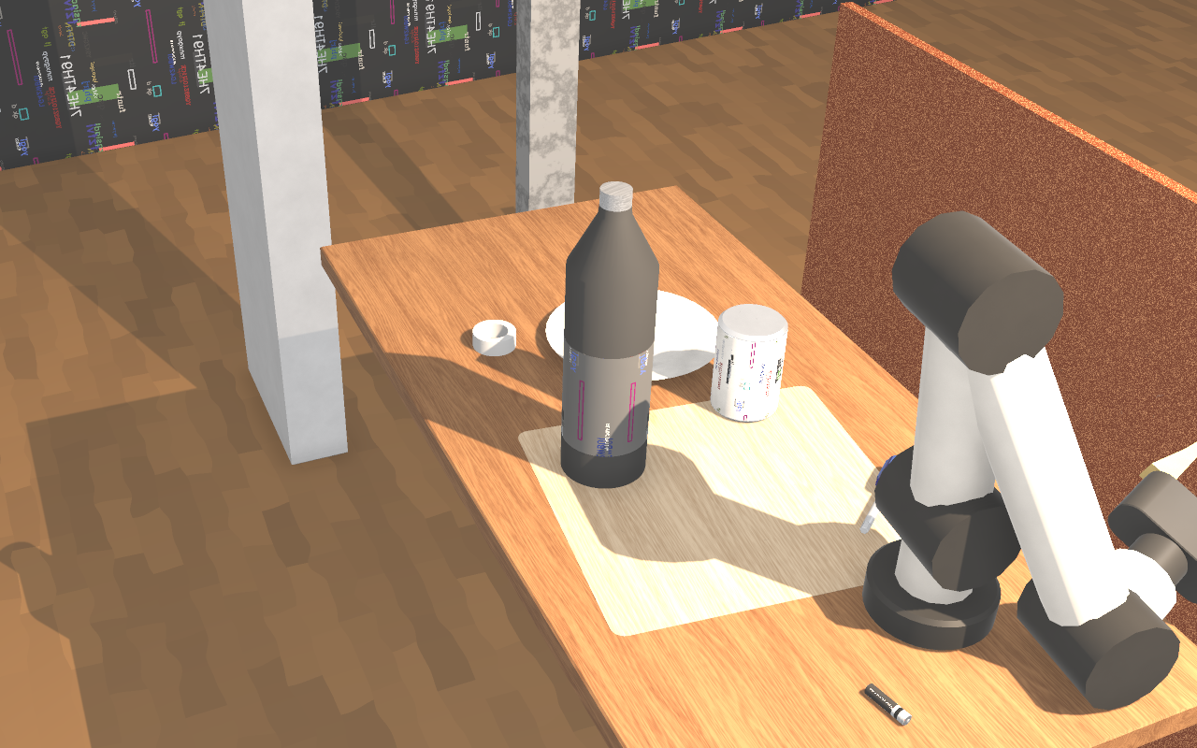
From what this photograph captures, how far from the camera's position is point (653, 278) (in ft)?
4.17

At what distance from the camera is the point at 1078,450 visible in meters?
1.10

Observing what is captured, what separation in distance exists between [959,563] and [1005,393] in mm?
176

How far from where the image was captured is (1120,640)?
3.622 feet

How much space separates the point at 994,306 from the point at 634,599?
0.43 metres

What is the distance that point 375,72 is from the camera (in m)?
4.05

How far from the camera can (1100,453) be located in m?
1.65

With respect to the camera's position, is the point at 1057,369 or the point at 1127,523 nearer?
the point at 1127,523

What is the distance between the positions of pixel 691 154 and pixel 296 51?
5.993ft

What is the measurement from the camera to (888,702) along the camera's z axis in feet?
3.75

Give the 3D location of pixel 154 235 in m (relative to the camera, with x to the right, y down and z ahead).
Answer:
(-1.079, -0.338, 3.342)

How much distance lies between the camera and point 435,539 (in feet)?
8.00

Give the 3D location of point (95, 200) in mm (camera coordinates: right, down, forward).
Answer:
(-1274, -440, 3483)

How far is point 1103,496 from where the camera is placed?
1662mm

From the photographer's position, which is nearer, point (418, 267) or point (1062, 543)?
point (1062, 543)

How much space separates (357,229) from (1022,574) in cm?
239.5
